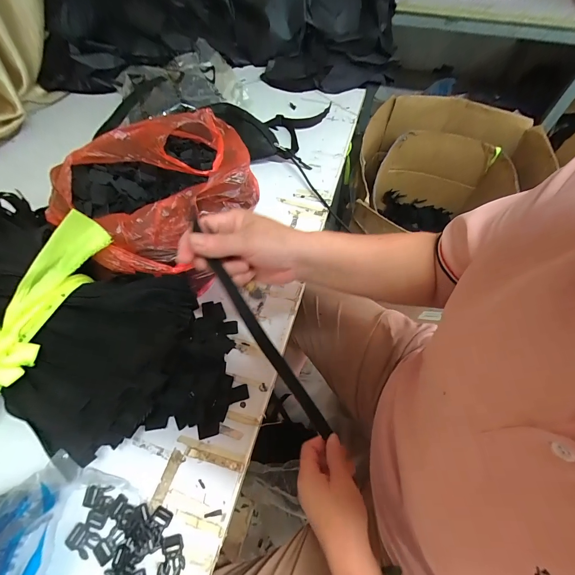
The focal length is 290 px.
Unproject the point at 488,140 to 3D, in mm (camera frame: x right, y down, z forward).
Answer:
(710, -518, 1040)

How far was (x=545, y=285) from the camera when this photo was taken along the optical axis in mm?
201

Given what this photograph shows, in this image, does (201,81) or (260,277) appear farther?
(201,81)

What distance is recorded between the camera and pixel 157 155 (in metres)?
0.431

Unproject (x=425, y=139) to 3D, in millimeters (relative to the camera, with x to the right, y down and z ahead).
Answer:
(520, -557, 1107)

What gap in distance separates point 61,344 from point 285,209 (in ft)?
1.330

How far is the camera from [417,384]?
31.6 centimetres

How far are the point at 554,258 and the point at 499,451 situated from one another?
0.443ft

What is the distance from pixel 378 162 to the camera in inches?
51.37

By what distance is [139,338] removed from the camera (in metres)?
0.344

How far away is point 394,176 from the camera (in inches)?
48.94

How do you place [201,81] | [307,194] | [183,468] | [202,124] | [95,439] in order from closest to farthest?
1. [95,439]
2. [183,468]
3. [202,124]
4. [307,194]
5. [201,81]

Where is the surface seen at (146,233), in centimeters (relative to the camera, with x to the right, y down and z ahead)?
(-17.7, -6.7, 37.0)

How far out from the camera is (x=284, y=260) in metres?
0.297

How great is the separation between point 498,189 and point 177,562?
4.438ft

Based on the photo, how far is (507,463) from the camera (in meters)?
0.185

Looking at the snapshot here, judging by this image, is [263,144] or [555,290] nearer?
[555,290]

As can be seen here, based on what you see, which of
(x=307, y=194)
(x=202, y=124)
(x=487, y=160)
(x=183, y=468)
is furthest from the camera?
(x=487, y=160)

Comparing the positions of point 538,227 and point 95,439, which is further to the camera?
point 95,439

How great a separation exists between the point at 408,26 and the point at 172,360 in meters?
1.614

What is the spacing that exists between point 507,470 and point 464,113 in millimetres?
1245

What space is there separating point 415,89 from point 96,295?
2036 millimetres

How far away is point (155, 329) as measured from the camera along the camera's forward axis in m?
0.372
